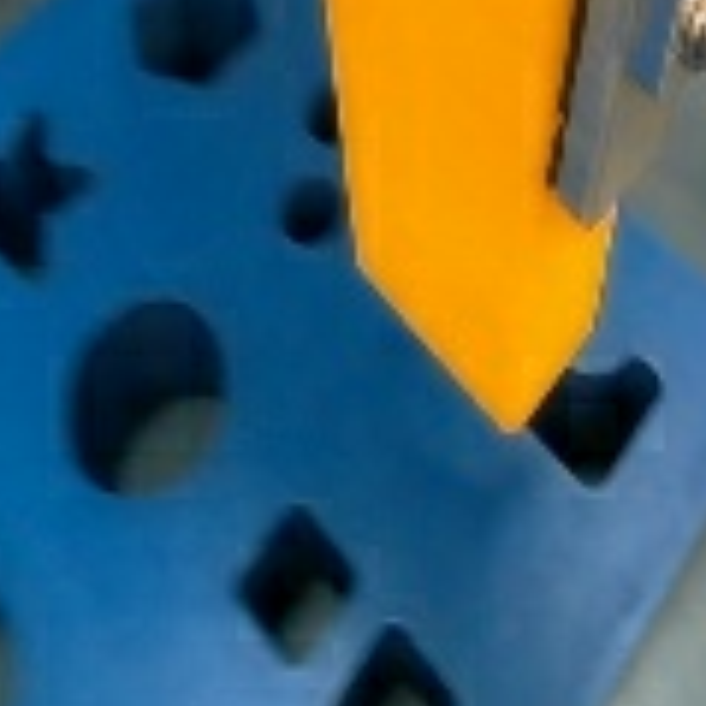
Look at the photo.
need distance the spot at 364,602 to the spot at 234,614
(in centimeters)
about 3.1 cm
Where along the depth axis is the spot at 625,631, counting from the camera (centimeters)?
about 21.7 cm
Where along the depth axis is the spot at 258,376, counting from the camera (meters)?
about 0.247 m
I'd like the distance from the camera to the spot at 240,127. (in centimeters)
about 27.3 cm
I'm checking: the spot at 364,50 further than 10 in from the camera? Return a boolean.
false
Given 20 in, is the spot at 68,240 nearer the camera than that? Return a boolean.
true
